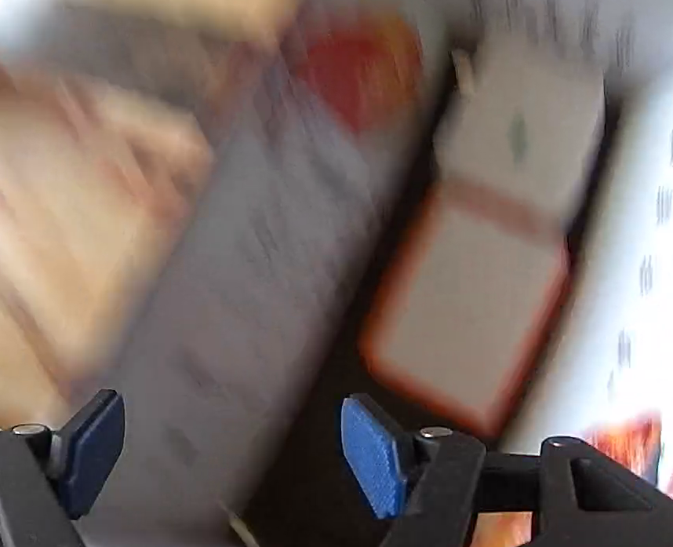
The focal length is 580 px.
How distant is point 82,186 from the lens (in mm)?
440

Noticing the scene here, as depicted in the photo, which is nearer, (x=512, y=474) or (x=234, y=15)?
(x=512, y=474)

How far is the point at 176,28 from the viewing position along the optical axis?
18.34 inches

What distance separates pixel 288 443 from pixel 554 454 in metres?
0.280

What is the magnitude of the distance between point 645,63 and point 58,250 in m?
0.425

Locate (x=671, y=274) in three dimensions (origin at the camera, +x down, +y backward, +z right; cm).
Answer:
(0.1, -21.7, 14.2)

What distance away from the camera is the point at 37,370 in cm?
40.7

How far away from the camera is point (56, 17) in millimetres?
493

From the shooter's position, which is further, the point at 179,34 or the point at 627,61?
the point at 179,34

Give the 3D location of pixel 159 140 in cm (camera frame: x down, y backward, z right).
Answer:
(-10.6, -44.1, -13.8)

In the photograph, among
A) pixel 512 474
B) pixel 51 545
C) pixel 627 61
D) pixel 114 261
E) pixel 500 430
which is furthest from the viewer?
pixel 114 261

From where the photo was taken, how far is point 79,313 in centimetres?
41.3

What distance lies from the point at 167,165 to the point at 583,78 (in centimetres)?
30.7

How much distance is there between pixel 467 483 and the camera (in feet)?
0.265

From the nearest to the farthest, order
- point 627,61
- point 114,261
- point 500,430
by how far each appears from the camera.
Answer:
1. point 627,61
2. point 500,430
3. point 114,261

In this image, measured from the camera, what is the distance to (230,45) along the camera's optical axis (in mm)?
454

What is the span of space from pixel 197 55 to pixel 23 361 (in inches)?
11.39

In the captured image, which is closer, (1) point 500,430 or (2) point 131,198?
(1) point 500,430

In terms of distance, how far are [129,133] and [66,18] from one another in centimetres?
17.1

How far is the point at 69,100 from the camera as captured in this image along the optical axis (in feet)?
1.520

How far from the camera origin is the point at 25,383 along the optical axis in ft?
1.328

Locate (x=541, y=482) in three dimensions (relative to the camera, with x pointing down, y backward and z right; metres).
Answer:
(0.031, -0.082, 0.032)

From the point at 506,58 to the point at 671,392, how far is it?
182 millimetres
